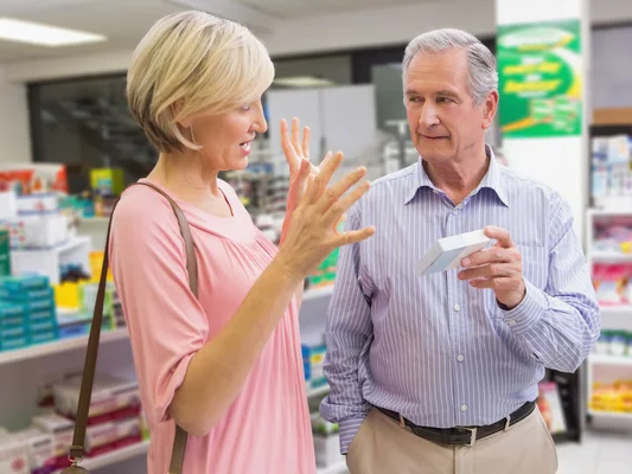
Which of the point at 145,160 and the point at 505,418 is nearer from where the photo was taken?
the point at 505,418

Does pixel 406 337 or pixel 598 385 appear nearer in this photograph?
pixel 406 337

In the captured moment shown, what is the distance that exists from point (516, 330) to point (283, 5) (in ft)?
23.8

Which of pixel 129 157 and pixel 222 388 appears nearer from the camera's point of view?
pixel 222 388

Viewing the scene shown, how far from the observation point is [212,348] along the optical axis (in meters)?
1.23

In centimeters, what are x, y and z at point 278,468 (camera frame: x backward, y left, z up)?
(-144, 7, -45)

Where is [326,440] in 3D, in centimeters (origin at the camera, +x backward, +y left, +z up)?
(-418, -6, -114)

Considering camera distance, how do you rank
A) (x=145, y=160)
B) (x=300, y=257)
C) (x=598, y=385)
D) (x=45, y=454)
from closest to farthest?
(x=300, y=257), (x=45, y=454), (x=598, y=385), (x=145, y=160)

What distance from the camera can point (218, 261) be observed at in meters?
1.34

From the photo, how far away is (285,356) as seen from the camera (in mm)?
1468

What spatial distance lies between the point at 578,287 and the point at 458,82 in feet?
1.93

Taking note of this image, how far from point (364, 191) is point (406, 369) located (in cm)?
81

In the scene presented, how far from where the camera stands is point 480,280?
1.56 metres

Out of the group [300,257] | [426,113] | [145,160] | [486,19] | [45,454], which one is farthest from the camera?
[145,160]

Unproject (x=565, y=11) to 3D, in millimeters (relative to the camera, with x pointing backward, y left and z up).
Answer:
(-5210, -1746, 1584)

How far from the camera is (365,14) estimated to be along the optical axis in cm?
871

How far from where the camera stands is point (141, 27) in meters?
9.32

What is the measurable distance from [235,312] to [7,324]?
1877 mm

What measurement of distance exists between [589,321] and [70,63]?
1106 centimetres

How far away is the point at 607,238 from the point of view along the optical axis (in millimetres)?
5459

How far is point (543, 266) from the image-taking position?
1864mm

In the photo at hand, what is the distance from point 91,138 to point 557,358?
36.9 ft

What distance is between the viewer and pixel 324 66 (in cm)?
940
